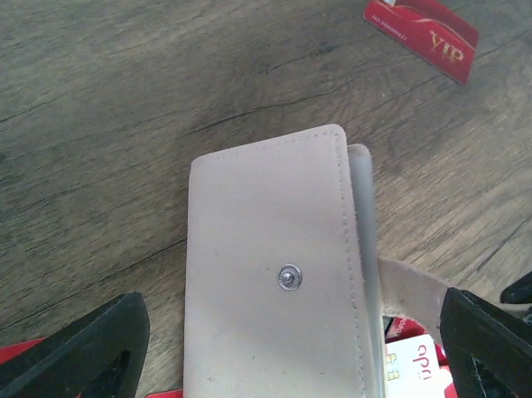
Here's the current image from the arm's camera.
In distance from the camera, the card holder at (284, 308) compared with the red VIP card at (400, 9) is closer.
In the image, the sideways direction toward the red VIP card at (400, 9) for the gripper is right.
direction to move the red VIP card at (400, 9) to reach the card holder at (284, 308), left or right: left
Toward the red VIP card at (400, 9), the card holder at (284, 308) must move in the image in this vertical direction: up.
